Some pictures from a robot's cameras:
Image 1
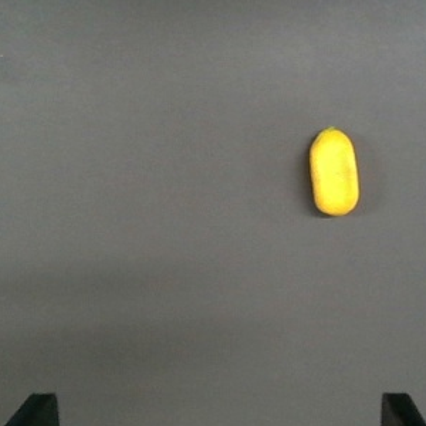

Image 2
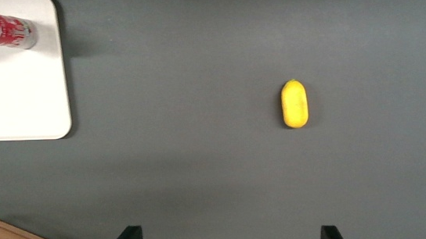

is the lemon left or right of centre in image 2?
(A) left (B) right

B

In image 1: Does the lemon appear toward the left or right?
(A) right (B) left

A

